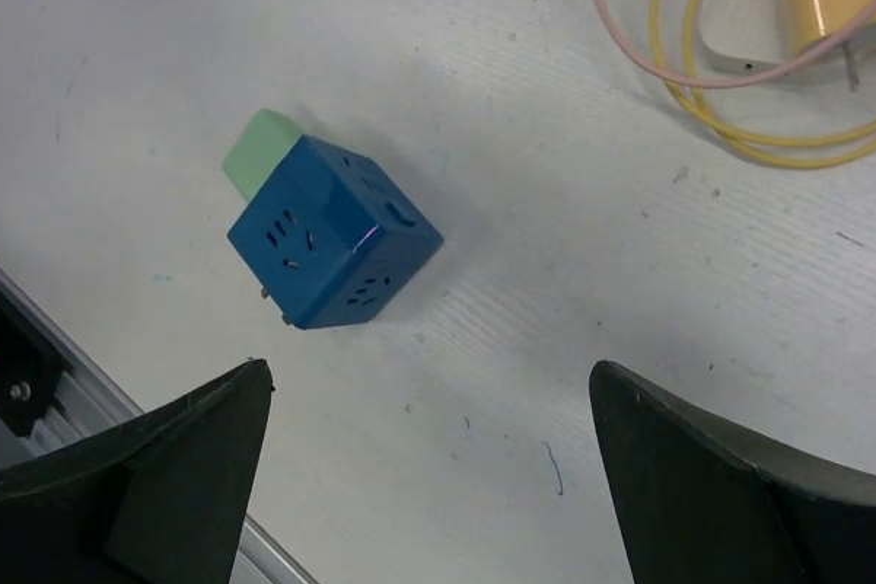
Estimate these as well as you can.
If you read the image row by row starting at the top edge, which of the plug or the cube located at x=334, y=239 comes up first?
1. the cube
2. the plug
2
Seen through the back of a slide of this image, which side holds the plug, right or left?
1. left
2. right
2
To slip past the plug without contact, should the gripper travel along the left or right part of the frame?
1. left
2. right
2
With y measured upward from the image's bottom edge, is the y of the plug less than the y of the cube located at x=334, y=239?
1. yes
2. no
2
